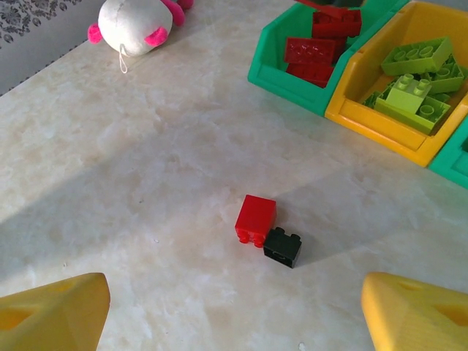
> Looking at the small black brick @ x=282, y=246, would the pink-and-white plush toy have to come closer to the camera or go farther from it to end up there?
closer
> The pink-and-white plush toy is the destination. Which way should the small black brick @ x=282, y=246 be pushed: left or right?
left
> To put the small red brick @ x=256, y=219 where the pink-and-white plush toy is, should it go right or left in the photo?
left
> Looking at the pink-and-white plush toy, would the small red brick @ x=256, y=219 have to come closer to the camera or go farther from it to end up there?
farther
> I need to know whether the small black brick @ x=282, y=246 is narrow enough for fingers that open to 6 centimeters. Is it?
yes
